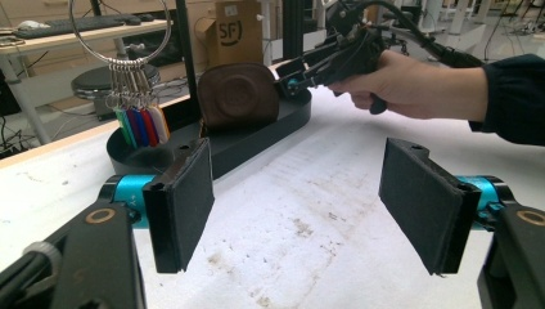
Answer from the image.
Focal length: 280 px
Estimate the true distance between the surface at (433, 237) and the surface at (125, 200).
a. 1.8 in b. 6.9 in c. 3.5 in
c.
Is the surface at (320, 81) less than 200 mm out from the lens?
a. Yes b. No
b.
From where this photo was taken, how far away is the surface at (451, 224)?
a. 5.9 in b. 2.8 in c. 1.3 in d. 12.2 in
b.
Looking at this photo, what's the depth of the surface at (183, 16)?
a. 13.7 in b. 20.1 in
a.
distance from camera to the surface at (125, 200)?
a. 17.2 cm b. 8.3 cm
b.
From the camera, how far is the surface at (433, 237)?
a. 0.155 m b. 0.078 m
b.
